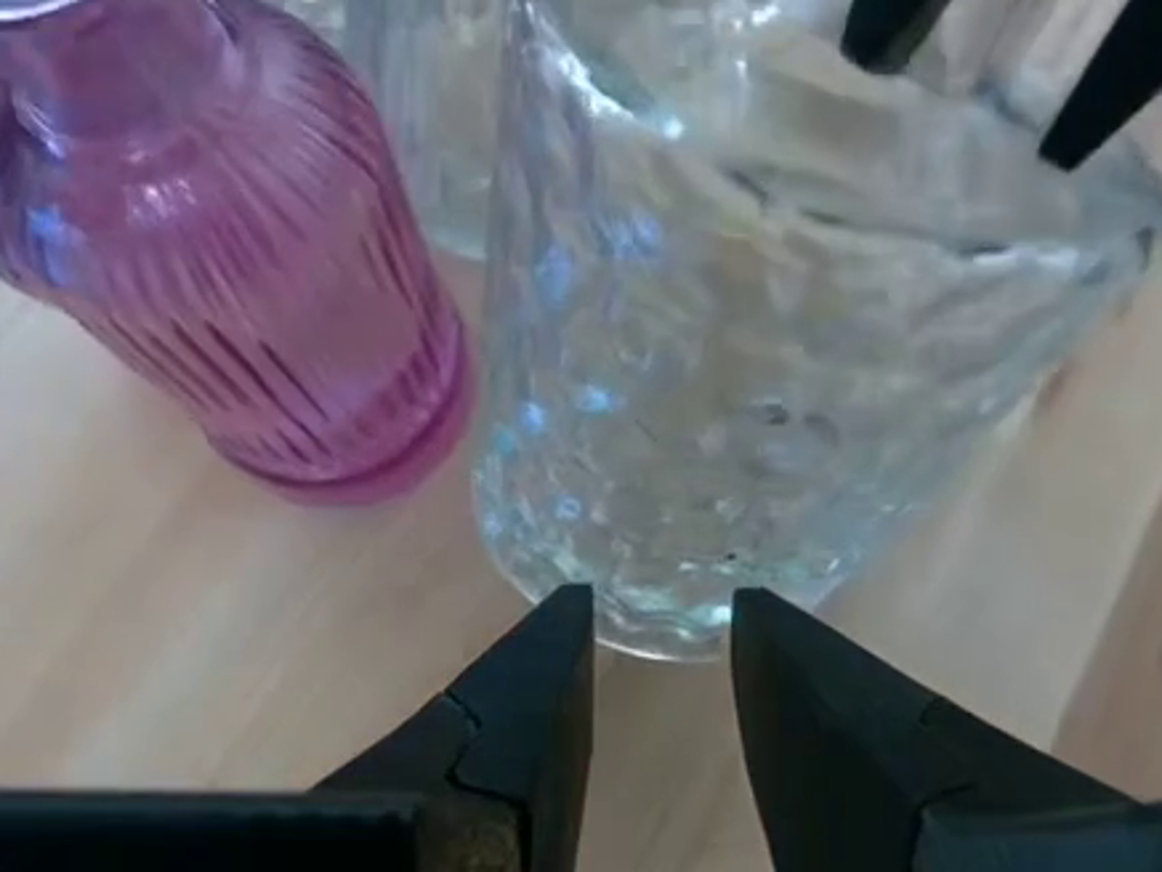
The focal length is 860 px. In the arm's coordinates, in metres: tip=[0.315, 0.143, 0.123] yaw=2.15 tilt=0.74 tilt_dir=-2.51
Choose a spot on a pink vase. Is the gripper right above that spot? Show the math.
Pink vase: pixel (195, 243)
Where the gripper would land: (657, 731)
Gap right in the image ≈ -0.070 m
Gap up in the image ≈ 0.058 m
Image right, in the arm's axes = (cos(yaw), sin(yaw)) = (cos(2.15), sin(2.15)) = (-0.547, 0.837)
Image up, in the arm's axes = (-sin(yaw), cos(yaw)) = (-0.837, -0.547)
Move = gap right · image right + gap up · image up = -0.070 · (-0.547, 0.837) + 0.058 · (-0.837, -0.547) = (-0.010, -0.090) m
New position = tip + move = (0.315, 0.143) + (-0.010, -0.090) = (0.305, 0.053) m
Length of the move = √((-0.010)² + (-0.090)²) = 0.091 m
Lined up (within 0.02 m)? 0.091 ≥ 0.02, so no
